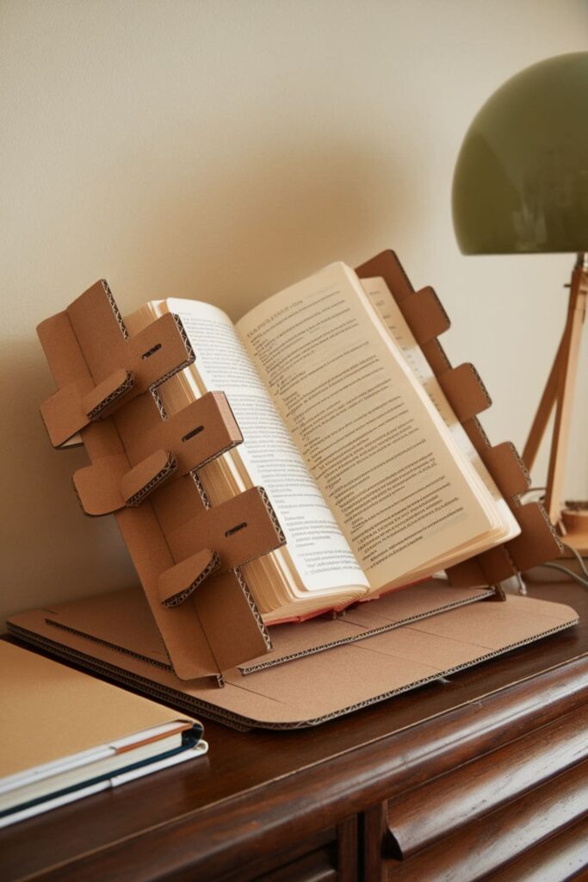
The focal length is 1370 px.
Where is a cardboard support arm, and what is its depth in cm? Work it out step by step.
Position in the image: (466, 412)
Endpoints: (389, 251), (526, 568)
Size in pixels = sqrt((526 - 389)**2 + (568 - 251)**2) = 345 px
True size ~ 25.0 cm
Depth = focal length * true size / size in pixels = 1370 * 25.0 / 345 = 99.3 cm
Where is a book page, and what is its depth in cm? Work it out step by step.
Position in the image: (363, 427)
Endpoints: (287, 289), (437, 556)
Size in pixels = sqrt((437 - 287)**2 + (556 - 289)**2) = 306 px
True size ~ 20.8 cm
Depth = focal length * true size / size in pixels = 1370 * 20.8 / 306 = 93.1 cm
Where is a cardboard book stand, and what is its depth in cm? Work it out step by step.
Position in the image: (246, 529)
Endpoints: (43, 419), (510, 649)
Size in pixels = sqrt((510 - 43)**2 + (649 - 419)**2) = 521 px
True size ~ 31.8 cm
Depth = focal length * true size / size in pixels = 1370 * 31.8 / 521 = 83.6 cm
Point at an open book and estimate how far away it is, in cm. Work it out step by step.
Position in the image: (337, 443)
Endpoints: (250, 310), (425, 575)
Size in pixels = sqrt((425 - 250)**2 + (575 - 310)**2) = 318 px
True size ~ 21.1 cm
Depth = focal length * true size / size in pixels = 1370 * 21.1 / 318 = 90.9 cm
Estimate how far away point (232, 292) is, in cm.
111.4
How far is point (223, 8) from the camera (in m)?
1.098
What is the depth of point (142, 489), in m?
0.821
